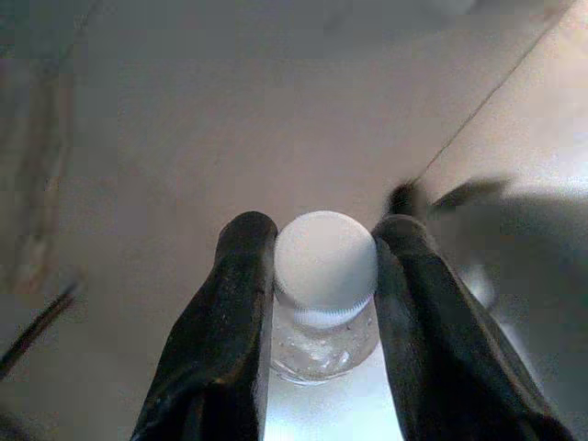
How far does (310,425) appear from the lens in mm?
687

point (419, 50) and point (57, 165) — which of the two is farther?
point (57, 165)

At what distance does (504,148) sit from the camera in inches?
23.07

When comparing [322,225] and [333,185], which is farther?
[333,185]

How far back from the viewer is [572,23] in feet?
1.823

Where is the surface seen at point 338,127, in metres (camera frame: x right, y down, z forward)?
(0.068, -0.151, 0.614)

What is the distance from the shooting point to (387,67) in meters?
0.591

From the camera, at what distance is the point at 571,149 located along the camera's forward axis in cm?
57.2

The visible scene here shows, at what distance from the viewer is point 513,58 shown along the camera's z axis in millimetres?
569

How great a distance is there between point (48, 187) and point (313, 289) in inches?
31.50

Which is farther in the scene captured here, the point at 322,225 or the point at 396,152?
the point at 396,152

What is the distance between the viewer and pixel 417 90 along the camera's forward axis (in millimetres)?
591

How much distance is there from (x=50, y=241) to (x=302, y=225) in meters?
0.794

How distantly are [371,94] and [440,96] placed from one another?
0.352ft

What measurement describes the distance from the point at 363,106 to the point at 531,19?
0.904ft

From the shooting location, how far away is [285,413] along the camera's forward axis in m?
0.690

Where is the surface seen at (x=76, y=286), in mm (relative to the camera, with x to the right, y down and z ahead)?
(-437, 132, 739)

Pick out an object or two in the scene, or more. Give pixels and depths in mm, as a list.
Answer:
- white cap (325, 262): 93 mm
